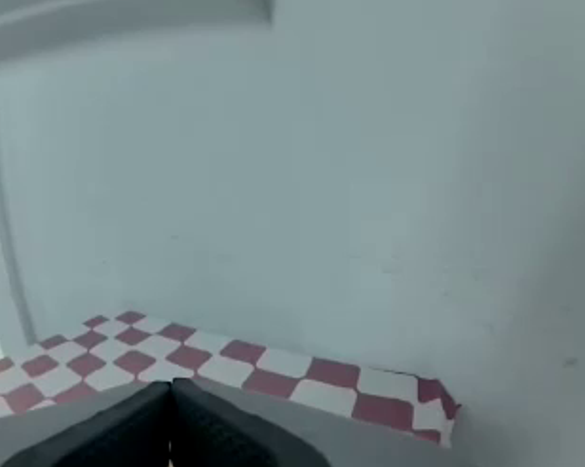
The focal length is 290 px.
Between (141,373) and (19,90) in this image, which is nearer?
(141,373)

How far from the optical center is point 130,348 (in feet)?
1.742

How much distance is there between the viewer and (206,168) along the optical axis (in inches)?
32.65

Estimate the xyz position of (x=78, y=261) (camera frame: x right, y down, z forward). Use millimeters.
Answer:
(-624, 86, 690)

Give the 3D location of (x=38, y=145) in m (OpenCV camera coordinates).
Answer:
(-0.712, -0.276, 0.594)

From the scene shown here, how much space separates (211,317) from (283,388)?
0.514 metres

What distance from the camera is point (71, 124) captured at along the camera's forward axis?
633mm

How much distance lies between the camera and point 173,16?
0.727 m

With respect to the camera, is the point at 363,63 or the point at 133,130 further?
the point at 133,130

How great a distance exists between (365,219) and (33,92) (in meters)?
0.983

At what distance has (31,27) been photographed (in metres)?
0.524

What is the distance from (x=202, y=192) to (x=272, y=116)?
1.093ft

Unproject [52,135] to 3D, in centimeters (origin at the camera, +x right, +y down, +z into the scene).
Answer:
(-67.1, -30.3, 61.0)

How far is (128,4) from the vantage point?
2.156ft

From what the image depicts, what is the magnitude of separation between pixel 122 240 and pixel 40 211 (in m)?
0.274

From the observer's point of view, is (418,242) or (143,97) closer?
(418,242)

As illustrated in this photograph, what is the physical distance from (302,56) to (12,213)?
97.5cm

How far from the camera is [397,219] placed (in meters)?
0.580

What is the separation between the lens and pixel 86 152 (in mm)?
664

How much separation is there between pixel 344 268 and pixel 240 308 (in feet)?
1.246

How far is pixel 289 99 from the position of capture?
34.40 inches
